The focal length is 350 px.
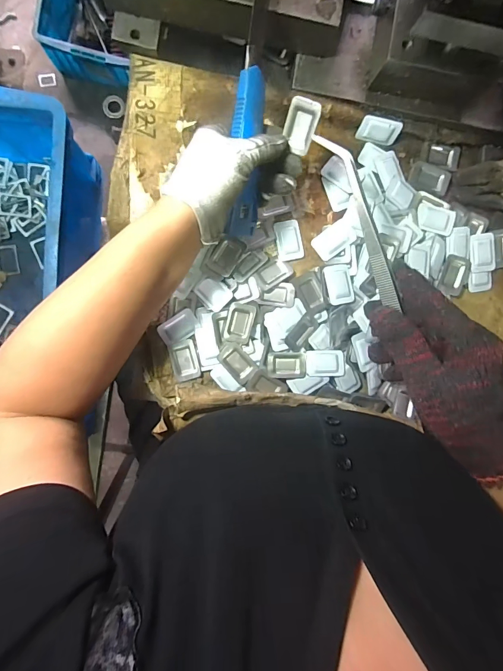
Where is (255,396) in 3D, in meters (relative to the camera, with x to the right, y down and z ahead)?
(0.003, 0.058, 0.341)

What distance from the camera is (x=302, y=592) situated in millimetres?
187

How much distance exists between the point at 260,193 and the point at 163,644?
12.07 inches

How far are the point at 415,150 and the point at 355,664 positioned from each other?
42.0cm

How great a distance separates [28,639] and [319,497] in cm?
16.5

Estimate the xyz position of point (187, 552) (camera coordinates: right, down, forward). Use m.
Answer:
(-0.036, 0.122, 0.201)

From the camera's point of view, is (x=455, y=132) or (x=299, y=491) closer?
(x=299, y=491)

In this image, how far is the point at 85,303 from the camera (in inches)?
10.17

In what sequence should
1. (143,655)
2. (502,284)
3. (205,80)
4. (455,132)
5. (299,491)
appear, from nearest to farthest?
(143,655), (299,491), (205,80), (455,132), (502,284)

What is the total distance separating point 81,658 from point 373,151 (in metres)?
0.437

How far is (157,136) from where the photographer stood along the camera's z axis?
33.4 centimetres

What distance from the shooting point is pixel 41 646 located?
156mm

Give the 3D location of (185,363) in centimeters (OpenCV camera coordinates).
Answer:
(-6.8, 2.8, 35.7)

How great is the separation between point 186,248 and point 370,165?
22.3cm

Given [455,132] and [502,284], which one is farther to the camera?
[502,284]

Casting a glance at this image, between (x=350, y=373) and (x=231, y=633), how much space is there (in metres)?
0.255

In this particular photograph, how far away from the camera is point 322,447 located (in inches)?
10.54

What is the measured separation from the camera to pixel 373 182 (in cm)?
35.9

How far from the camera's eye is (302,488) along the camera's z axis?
0.237 metres

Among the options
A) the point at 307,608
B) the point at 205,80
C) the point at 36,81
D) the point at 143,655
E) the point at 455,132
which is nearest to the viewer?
the point at 143,655

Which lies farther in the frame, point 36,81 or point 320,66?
point 36,81

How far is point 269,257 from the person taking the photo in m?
0.361

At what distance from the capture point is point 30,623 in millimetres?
164
